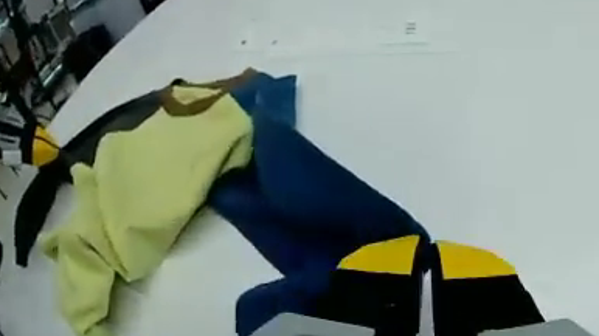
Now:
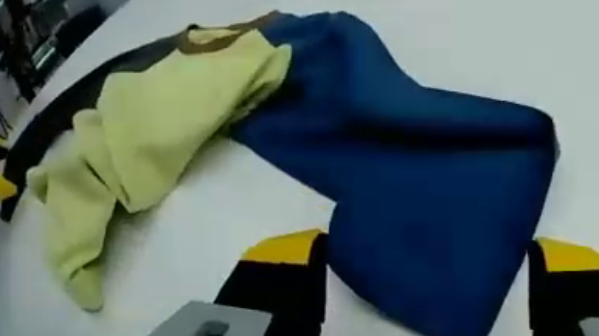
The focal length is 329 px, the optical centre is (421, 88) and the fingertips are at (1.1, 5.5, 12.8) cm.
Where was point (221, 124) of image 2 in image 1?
[203, 198]
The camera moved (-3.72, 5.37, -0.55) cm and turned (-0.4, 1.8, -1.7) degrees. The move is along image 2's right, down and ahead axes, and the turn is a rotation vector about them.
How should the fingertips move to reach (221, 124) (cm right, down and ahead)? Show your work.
Same point in image 1: (203, 198)
Lens distortion: too large to triangulate
Estimated depth ≈ 18.5 cm
Right of the camera ≈ -13.1 cm
Down from the camera ≈ 2.3 cm
From the fingertips = (right, down, depth) - fingertips = (-13.1, 2.3, 18.5) - (1.1, 5.5, 12.8) = (-14.2, -3.2, 5.7) cm
Between the fingers? no
